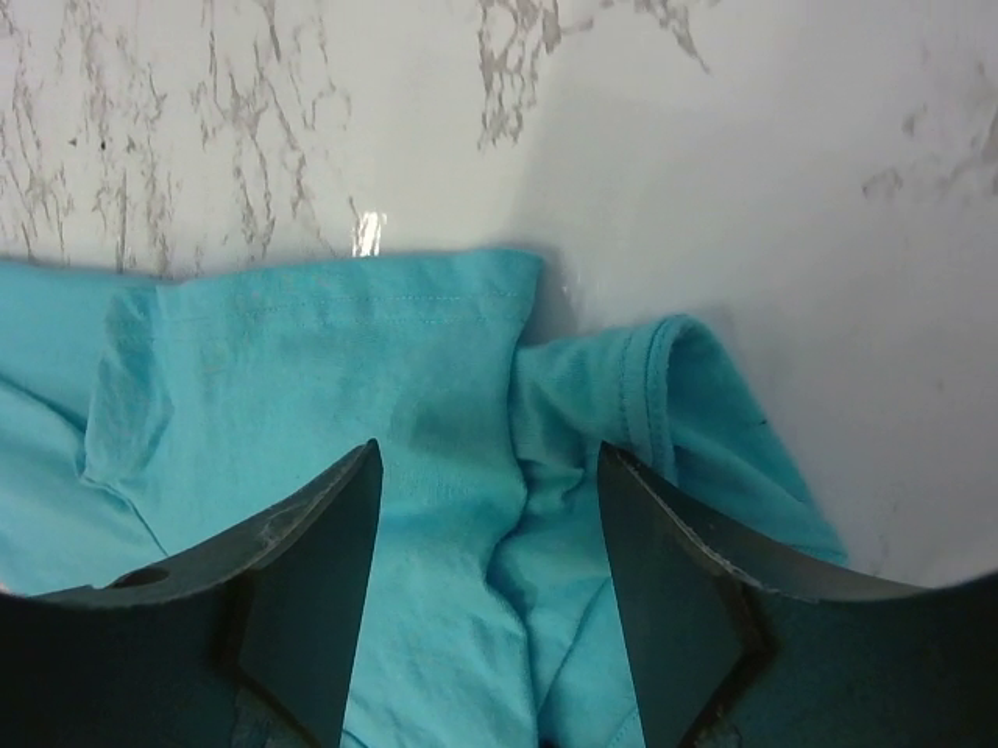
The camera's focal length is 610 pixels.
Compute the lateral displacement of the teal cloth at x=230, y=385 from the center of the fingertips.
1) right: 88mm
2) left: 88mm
2
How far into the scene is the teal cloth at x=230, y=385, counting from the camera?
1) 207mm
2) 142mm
1
